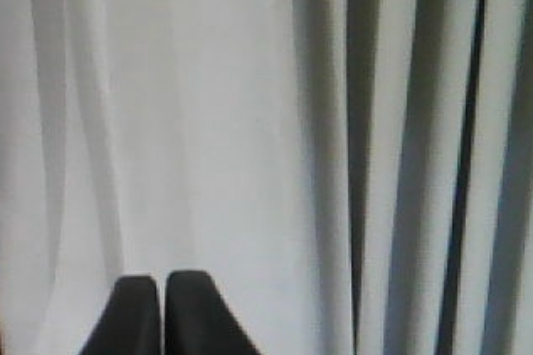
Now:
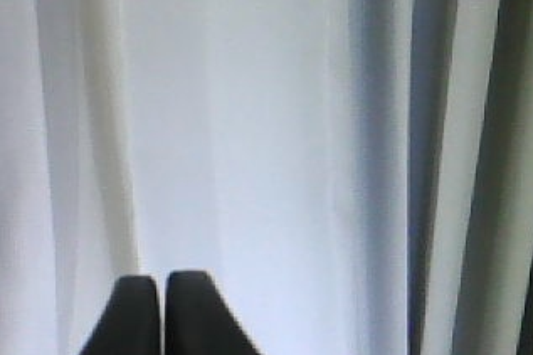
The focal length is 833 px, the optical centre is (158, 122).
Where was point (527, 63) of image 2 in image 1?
[446, 21]
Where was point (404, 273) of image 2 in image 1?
[345, 204]
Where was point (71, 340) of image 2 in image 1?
[59, 257]
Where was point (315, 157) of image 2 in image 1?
[264, 97]
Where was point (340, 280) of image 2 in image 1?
[286, 202]
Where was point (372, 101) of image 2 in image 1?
[315, 54]
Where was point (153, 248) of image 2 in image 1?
[128, 172]
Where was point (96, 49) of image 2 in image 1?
[80, 4]
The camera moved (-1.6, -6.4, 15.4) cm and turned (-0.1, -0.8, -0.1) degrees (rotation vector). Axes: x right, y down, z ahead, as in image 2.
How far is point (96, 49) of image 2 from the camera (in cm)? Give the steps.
In image 1: (80, 4)
Lens distortion: small
Corrected for the turn = (80, 4) rotated by (0.1, 0.8, 0.1) degrees = (92, 3)
Shift in y = 3 − 49 = -46 px
Pixels from centre = 3 − 122 = -119 px
Depth = (focal length × move down − pixels from centre × move ahead) ÷ shift = (833 × (-6.4) − (-119) × 15.4) ÷ (-46) = (-5331.2 − (-1832.6)) ÷ (-46) = -3498.6 ÷ (-46) = 76.1 cm
